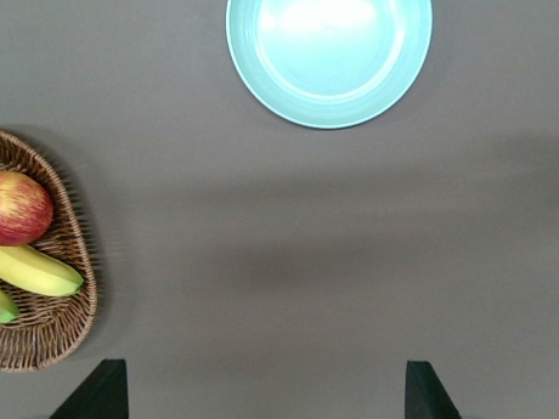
how far away is the point at (394, 158) from the camera in this shot
Answer in millimetres. Answer: Maybe 495 mm.
Which has the larger depth value, the point at (79, 309) or the point at (435, 17)? Answer: The more distant is the point at (79, 309).
Would you say the point at (299, 323) lies more than 400 mm from where the camera is? Answer: Yep.
Guess how far the point at (12, 102) is from the lens. Answer in millimetres. Answer: About 496 mm from the camera.
What is the depth value of the point at (493, 349), in millimetres? Answer: About 547 mm.
Guess how far the point at (258, 218) is from the lens. Answer in millimetres. Answer: Roughly 518 mm.
Could you work out the distance between the point at (258, 218) and the point at (79, 309), in millimetres? Answer: Estimated: 225 mm.
